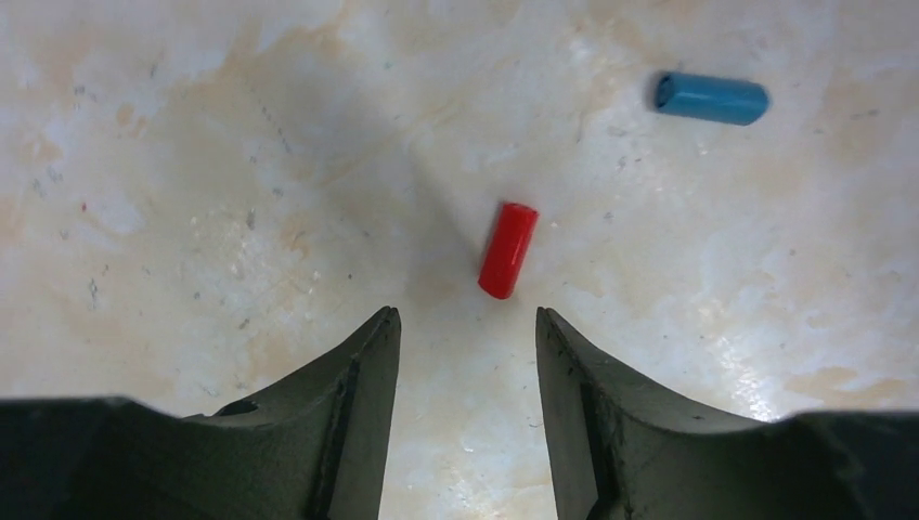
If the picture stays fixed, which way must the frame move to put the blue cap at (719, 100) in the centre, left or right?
right
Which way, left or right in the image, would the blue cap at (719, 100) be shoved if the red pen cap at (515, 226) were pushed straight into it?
right
